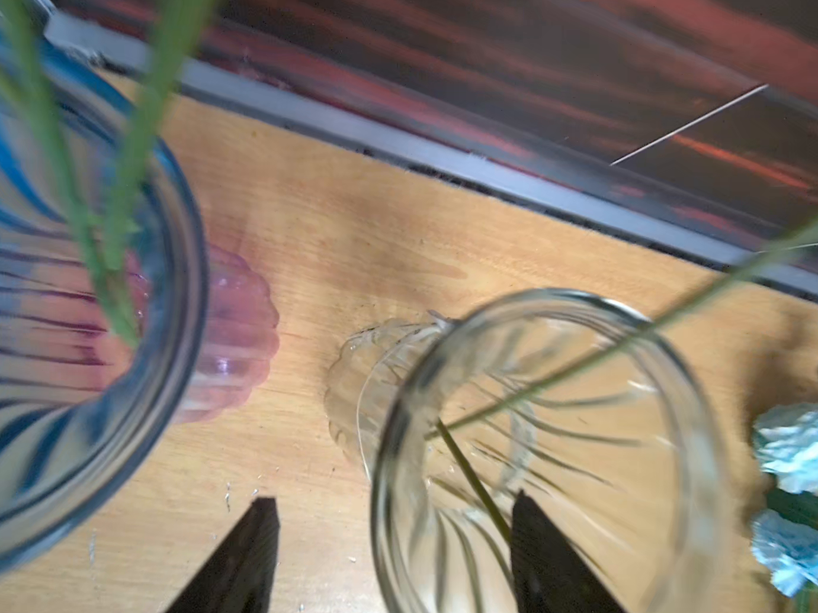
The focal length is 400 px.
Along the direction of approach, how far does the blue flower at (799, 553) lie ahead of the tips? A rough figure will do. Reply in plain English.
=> Along where the gripper points, the separation between its tips and the blue flower at (799, 553) is 14 centimetres.
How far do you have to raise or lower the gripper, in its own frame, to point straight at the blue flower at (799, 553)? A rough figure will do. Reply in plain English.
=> The up/down move of the end effector in its own frame that lines it up with the blue flower at (799, 553) is 24 centimetres down.
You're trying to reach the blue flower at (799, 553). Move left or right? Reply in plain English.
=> To bring the tool in line with the blue flower at (799, 553), nudge it right.
